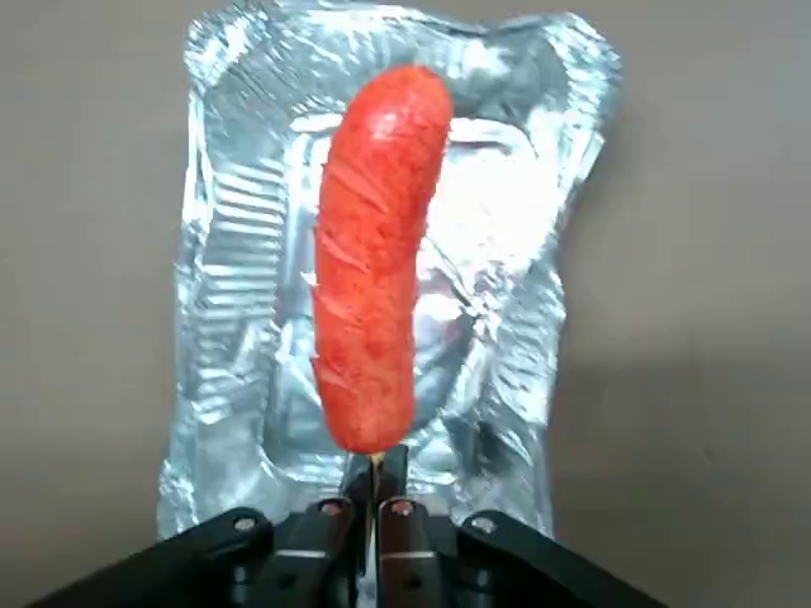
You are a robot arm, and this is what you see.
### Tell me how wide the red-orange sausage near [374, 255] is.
roughly 0.021m

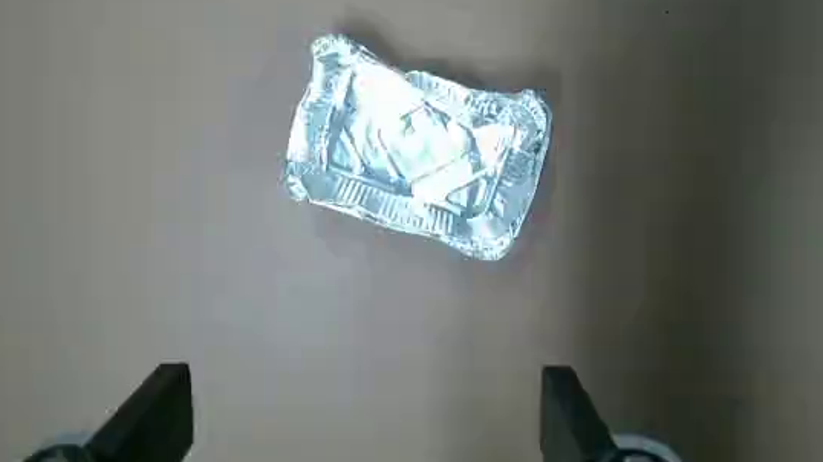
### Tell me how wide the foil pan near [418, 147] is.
roughly 0.147m

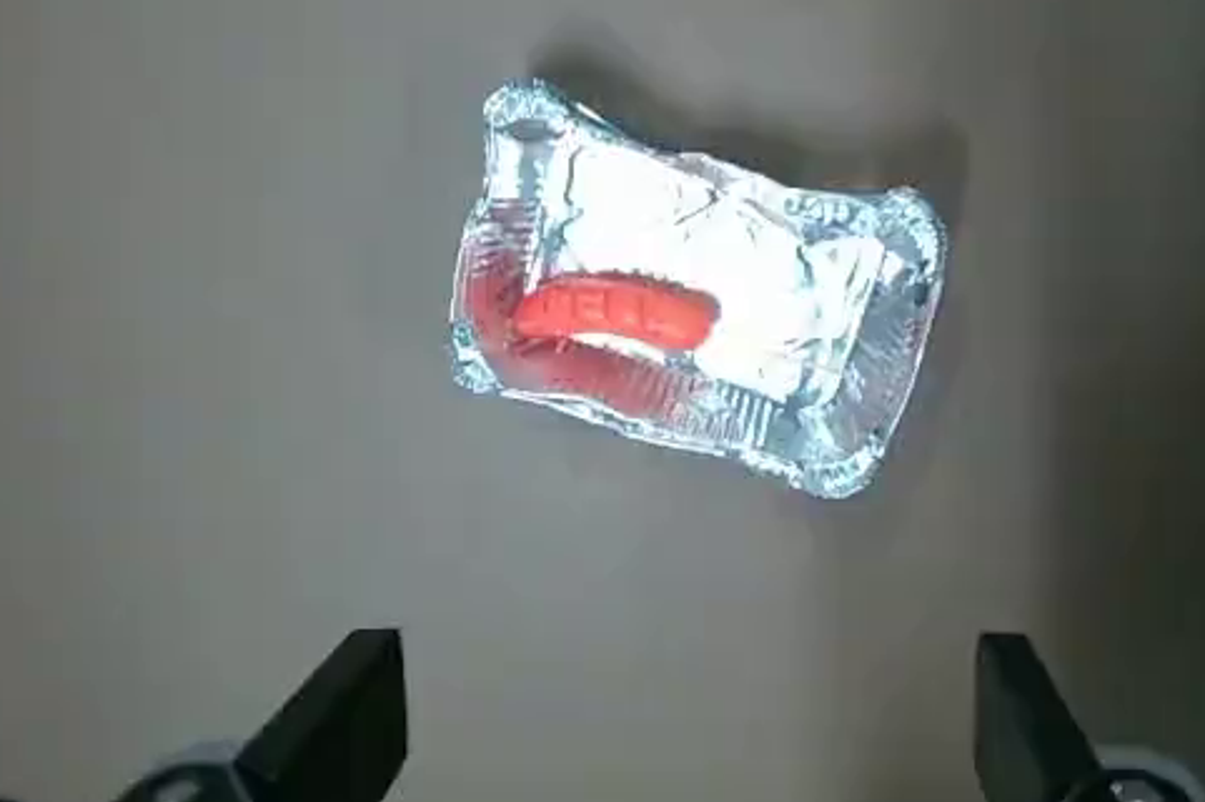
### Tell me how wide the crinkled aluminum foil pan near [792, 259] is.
roughly 0.143m

